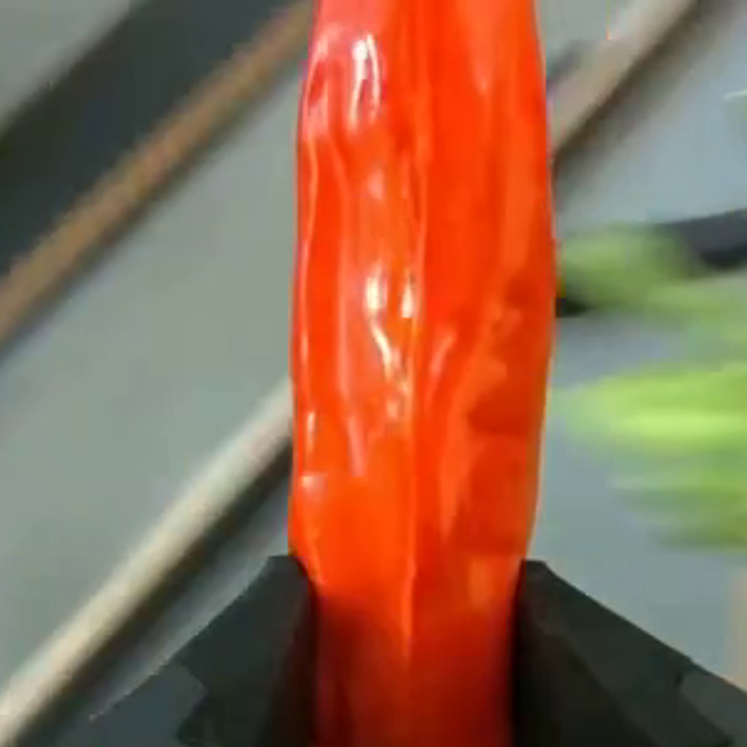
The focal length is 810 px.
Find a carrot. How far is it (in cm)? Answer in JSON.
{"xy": [415, 624], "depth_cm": 8.6}
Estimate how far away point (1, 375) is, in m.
1.599
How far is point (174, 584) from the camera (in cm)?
39.6
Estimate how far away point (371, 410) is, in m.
0.091
